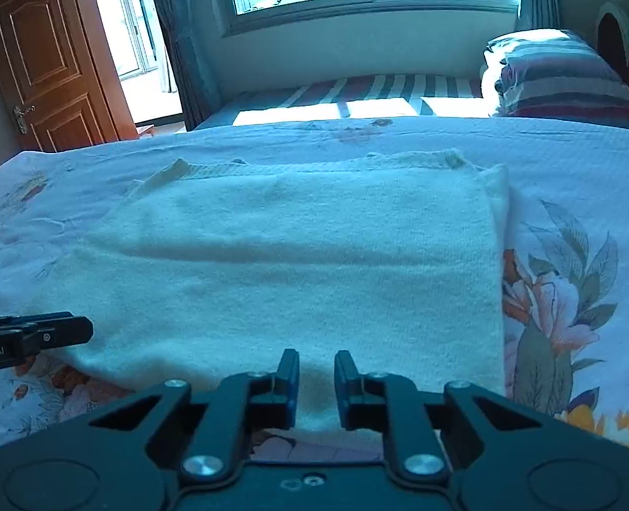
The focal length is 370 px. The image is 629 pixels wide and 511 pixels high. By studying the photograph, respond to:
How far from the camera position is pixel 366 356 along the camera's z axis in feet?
0.631

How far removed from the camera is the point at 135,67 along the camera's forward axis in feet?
12.167

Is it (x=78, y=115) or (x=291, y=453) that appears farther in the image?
(x=78, y=115)

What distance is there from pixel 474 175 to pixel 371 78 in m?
1.715

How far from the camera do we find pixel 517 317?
0.198 meters

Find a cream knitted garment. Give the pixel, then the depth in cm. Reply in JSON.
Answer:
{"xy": [304, 275], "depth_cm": 24.7}

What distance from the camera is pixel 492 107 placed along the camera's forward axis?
3.827 feet

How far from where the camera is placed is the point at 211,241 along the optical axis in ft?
0.955

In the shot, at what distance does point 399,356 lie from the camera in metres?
0.187

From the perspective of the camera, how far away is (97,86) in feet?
7.353

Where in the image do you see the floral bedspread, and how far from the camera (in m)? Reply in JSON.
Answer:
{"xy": [626, 255], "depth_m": 0.208}

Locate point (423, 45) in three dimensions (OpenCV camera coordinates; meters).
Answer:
(0.553, -1.072, 1.619)

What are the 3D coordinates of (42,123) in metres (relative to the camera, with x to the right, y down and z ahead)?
(-1.804, -0.896, 1.880)

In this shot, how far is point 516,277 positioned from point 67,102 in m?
2.807

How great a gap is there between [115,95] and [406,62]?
7.127 feet

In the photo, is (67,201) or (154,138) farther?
(154,138)

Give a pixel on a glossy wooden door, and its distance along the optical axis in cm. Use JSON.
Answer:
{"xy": [43, 59], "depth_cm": 175.5}

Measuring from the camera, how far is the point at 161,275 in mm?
278

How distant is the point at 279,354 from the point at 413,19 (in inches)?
74.97
